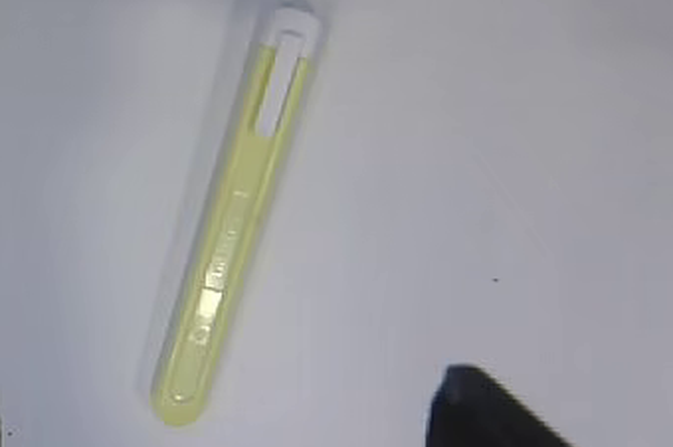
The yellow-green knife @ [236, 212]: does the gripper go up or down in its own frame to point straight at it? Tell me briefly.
Move down.
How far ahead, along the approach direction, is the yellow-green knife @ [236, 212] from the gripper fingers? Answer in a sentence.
Along the tool axis, the yellow-green knife @ [236, 212] sits beyond the tool tip by 152 mm.
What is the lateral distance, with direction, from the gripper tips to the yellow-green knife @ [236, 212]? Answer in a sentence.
Compared with the fingertips, the yellow-green knife @ [236, 212] sits off to the side by 12 mm right.
